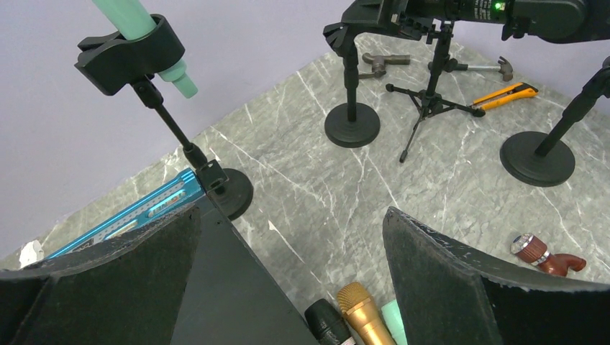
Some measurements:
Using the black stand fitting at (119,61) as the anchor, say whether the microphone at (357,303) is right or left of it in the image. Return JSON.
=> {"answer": "right"}
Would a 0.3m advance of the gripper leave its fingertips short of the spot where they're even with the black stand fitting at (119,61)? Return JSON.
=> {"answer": false}
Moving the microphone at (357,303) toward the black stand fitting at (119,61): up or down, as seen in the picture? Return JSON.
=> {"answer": "up"}
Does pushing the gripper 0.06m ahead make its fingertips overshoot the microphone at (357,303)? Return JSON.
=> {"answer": true}
